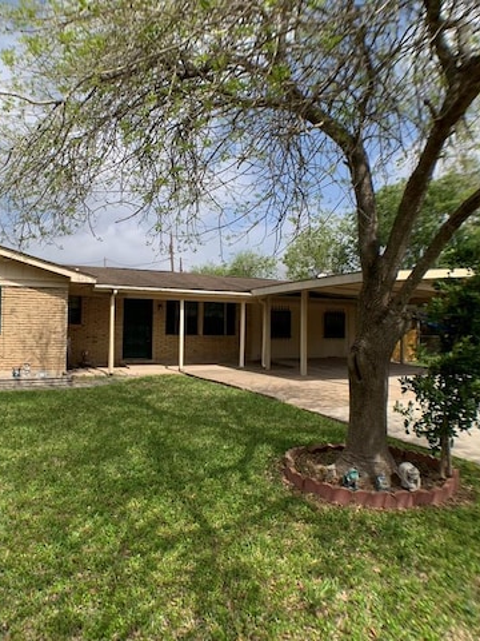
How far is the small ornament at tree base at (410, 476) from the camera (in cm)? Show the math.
Edges: (408, 462), (408, 491)
Physical span ≈ 28.2 cm
Span in the image = 491 - 462 = 29 px
Focal length ≈ 430 px
Distance from the camera = focal length × physical span / span in the image = 430 × 28.2 / 29 = 418.1 cm
